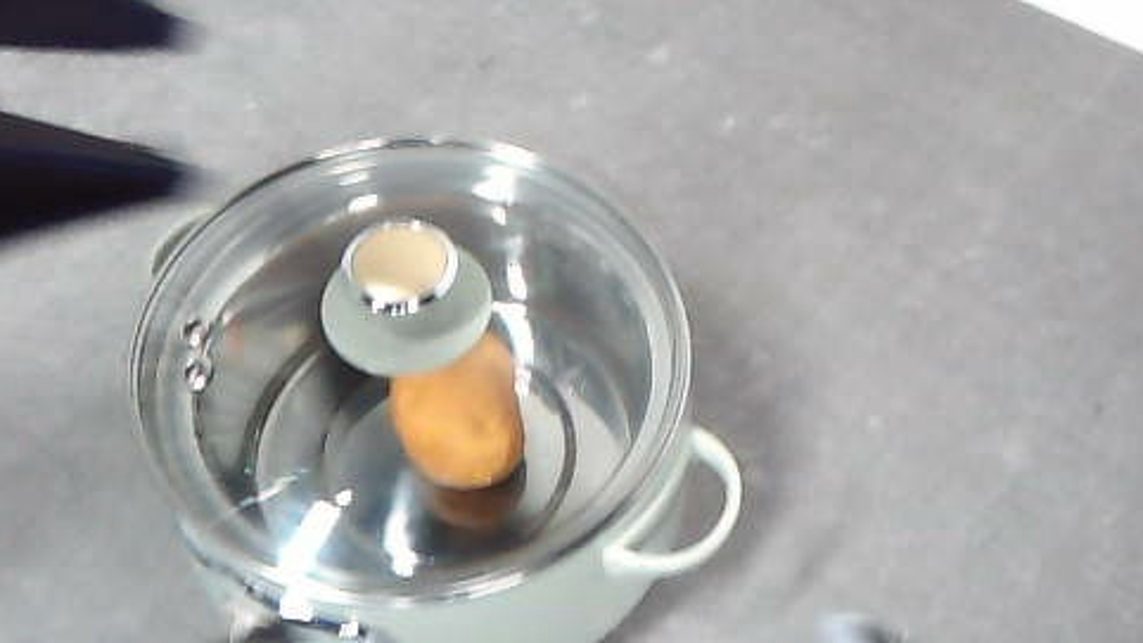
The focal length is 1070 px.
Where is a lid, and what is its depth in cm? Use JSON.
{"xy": [297, 492], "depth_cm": 54.6}
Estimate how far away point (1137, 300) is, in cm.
63.6
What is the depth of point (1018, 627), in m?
0.538
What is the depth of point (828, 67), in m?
0.747
